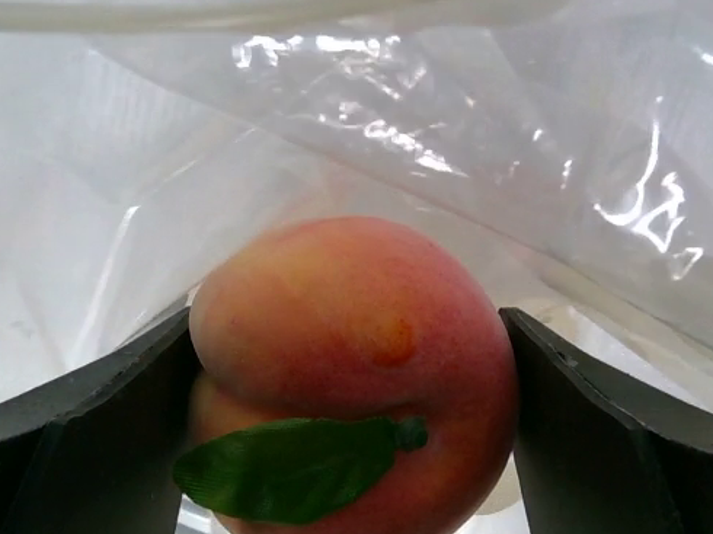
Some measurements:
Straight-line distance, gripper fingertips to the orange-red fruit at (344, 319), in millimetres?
51 mm in a straight line.
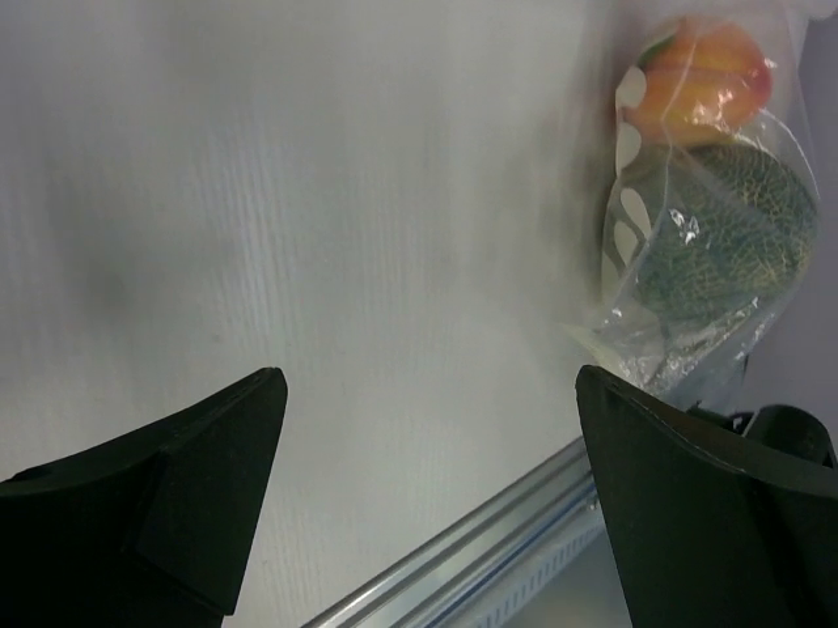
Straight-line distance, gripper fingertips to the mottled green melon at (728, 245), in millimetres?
248 mm in a straight line.
